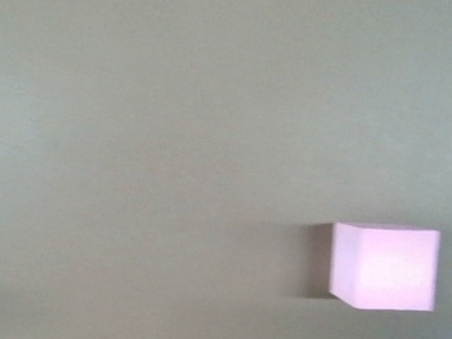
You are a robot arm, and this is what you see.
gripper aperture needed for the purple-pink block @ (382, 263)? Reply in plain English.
Looks like 7.9 cm.

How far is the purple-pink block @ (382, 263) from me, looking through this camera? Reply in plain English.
38.1 cm, roughly.

